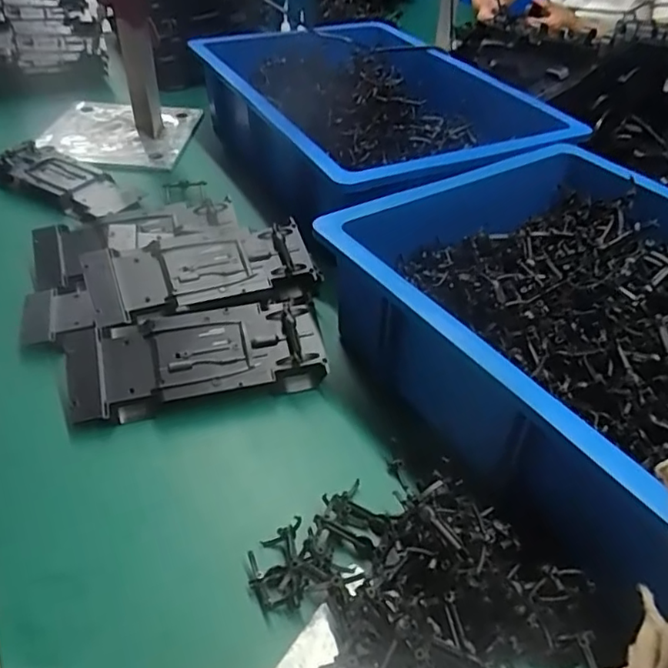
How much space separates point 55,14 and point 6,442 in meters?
0.868

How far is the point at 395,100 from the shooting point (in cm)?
74.2

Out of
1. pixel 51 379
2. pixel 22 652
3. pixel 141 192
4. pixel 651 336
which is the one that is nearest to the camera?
pixel 22 652

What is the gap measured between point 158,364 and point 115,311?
0.245 feet

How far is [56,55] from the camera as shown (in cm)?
97.1

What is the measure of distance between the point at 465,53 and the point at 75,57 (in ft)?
2.106

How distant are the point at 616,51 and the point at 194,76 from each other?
0.668 metres

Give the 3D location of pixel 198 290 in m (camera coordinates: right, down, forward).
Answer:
(-0.118, -0.038, 0.510)

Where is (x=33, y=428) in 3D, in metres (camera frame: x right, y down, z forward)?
(-0.227, 0.071, 0.443)

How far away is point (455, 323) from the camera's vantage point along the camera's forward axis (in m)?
0.372

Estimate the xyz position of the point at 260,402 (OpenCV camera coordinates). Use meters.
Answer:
(-0.058, 0.055, 0.466)

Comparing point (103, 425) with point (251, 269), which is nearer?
point (103, 425)

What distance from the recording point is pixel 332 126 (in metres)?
0.694

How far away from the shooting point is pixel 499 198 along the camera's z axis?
0.584 m

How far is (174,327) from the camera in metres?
0.464

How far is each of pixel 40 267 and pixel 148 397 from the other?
0.756 ft

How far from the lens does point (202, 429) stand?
1.471ft

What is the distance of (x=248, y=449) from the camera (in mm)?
437

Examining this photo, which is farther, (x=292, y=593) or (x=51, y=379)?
(x=51, y=379)

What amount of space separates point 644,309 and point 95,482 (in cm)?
41.0

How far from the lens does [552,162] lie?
23.02 inches

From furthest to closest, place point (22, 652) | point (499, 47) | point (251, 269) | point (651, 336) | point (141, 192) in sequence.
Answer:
point (499, 47), point (141, 192), point (251, 269), point (651, 336), point (22, 652)

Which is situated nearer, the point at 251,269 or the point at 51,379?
the point at 51,379
